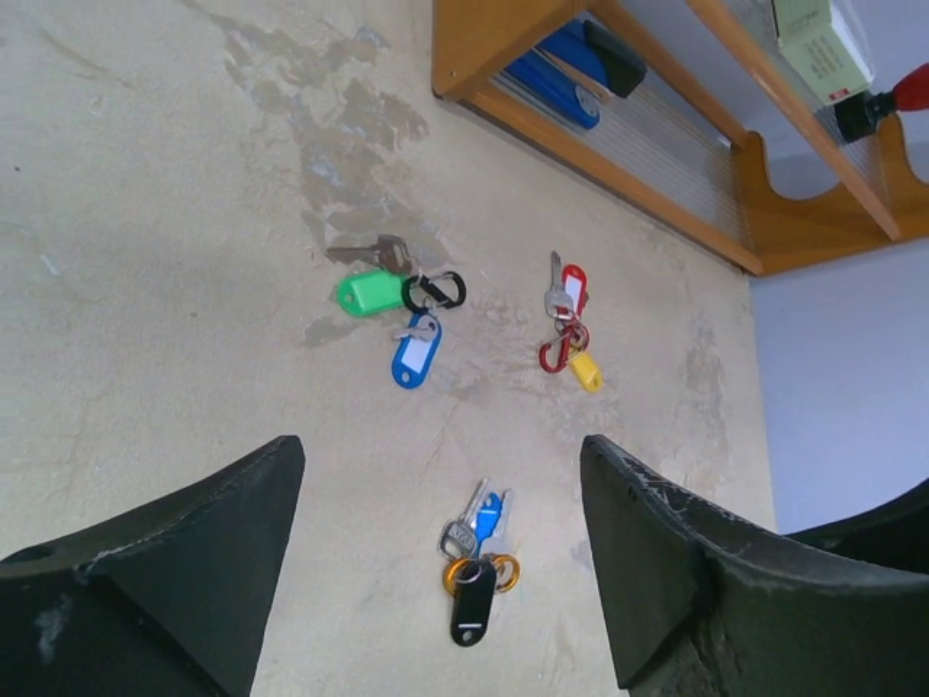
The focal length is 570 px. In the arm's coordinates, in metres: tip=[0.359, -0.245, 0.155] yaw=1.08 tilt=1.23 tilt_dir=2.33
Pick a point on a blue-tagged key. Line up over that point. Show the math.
Blue-tagged key: pixel (488, 514)
Where the gripper would land: (236, 473)
Gap right in the image ~ 0.153 m
Gap up in the image ~ -0.018 m
Image right, in the arm's axes = (cos(yaw), sin(yaw)) = (cos(1.08), sin(1.08)) = (0.471, 0.882)
Image up, in the arm's axes = (-sin(yaw), cos(yaw)) = (-0.882, 0.471)
Move = gap right * image right + gap up * image up = 0.153 * (0.471, 0.882) + (-0.018) * (-0.882, 0.471) = (0.088, 0.126) m
New position = tip + move = (0.359, -0.245) + (0.088, 0.126) = (0.447, -0.119) m
Distance to move = sqrt(0.088**2 + 0.126**2) = 0.154 m
Lined up to begin with (within 0.02 m)? 0.154 >= 0.02, so no
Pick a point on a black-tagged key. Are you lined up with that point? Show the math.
Black-tagged key: pixel (475, 584)
Where the gripper would land: (236, 473)
Gap right in the image ~ 0.137 m
Gap up in the image ~ -0.055 m
Image right, in the arm's axes = (cos(yaw), sin(yaw)) = (cos(1.08), sin(1.08)) = (0.471, 0.882)
Image up, in the arm's axes = (-sin(yaw), cos(yaw)) = (-0.882, 0.471)
Move = gap right * image right + gap up * image up = 0.137 * (0.471, 0.882) + (-0.055) * (-0.882, 0.471) = (0.113, 0.095) m
New position = tip + move = (0.359, -0.245) + (0.113, 0.095) = (0.472, -0.150) m
Distance to move = sqrt(0.113**2 + 0.095**2) = 0.148 m
Lined up (within 0.02 m)? 0.148 >= 0.02, so no
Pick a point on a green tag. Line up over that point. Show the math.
Green tag: pixel (366, 294)
Where the gripper would land: (236, 473)
Gap right in the image ~ 0.057 m
Gap up in the image ~ 0.097 m
Image right, in the arm's axes = (cos(yaw), sin(yaw)) = (cos(1.08), sin(1.08)) = (0.471, 0.882)
Image up, in the arm's axes = (-sin(yaw), cos(yaw)) = (-0.882, 0.471)
Move = gap right * image right + gap up * image up = 0.057 * (0.471, 0.882) + 0.097 * (-0.882, 0.471) = (-0.059, 0.096) m
New position = tip + move = (0.359, -0.245) + (-0.059, 0.096) = (0.300, -0.149) m
Distance to move = sqrt((-0.059)**2 + 0.096**2) = 0.113 m
Lined up to begin with (within 0.02 m)? 0.113 >= 0.02, so no
